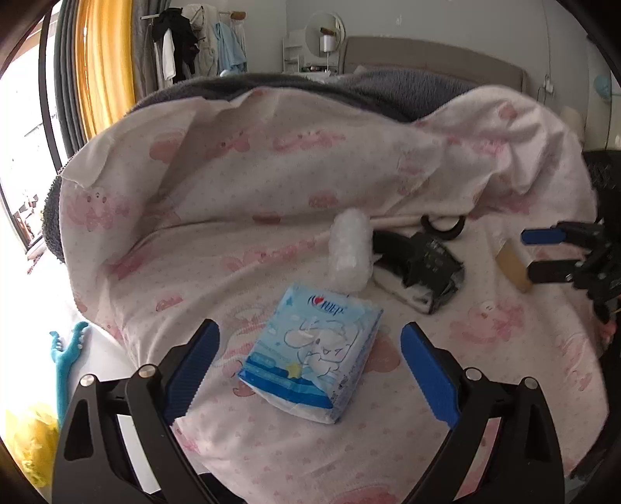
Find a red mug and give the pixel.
not found
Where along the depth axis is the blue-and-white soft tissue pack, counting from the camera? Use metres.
0.108 metres
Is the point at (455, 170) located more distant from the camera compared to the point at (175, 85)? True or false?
true
